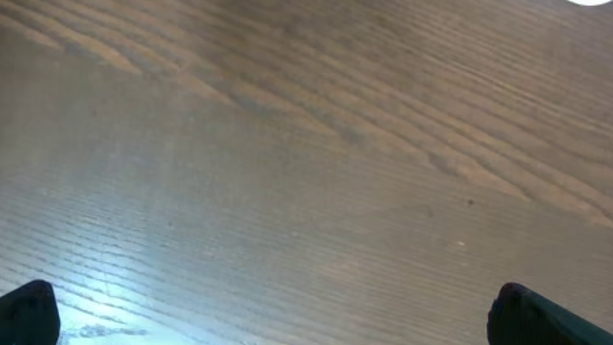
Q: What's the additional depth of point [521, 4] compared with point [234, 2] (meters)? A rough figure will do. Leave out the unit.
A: 0.06
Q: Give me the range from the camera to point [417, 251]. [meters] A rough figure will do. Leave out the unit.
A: 0.39
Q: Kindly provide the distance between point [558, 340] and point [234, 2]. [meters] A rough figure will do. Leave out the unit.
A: 0.33
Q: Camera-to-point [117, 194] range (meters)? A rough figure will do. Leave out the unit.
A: 0.33
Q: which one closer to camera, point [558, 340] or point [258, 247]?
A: point [558, 340]
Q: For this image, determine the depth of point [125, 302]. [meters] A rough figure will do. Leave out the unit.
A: 0.34
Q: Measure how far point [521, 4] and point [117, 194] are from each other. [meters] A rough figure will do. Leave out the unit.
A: 0.38
